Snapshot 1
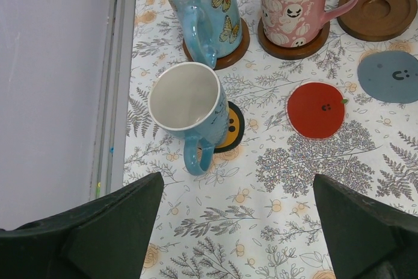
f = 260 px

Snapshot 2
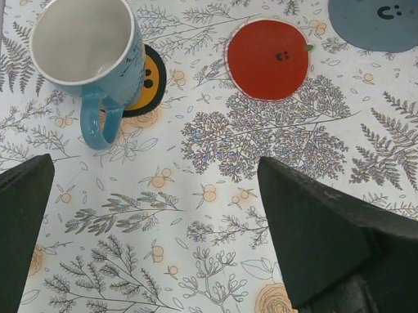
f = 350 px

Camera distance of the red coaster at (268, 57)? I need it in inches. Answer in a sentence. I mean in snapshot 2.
In camera coordinates, the red coaster at (268, 57) has a depth of 13.4 inches.
